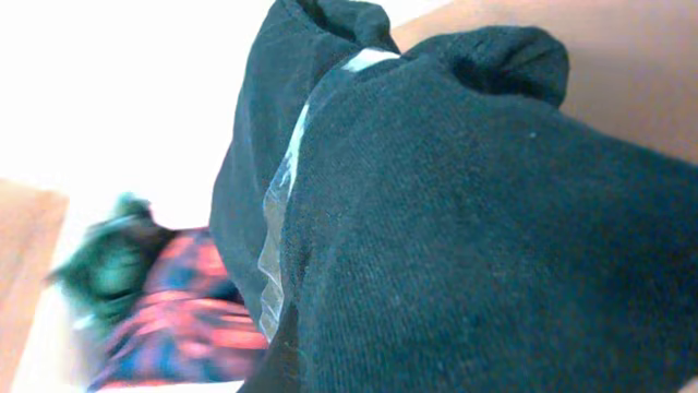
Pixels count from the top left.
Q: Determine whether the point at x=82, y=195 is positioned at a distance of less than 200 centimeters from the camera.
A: yes
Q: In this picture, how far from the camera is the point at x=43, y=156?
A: It's 85.6 centimeters away.
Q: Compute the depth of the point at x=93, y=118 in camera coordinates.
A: 71.2 centimeters, roughly.
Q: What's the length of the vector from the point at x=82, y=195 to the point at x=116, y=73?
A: The distance is about 39.9 centimeters.
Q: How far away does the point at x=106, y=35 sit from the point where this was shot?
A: The depth is 53.0 centimeters.
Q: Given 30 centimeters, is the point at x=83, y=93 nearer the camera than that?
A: no
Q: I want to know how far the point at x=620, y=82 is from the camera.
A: 30.9 centimeters, roughly.
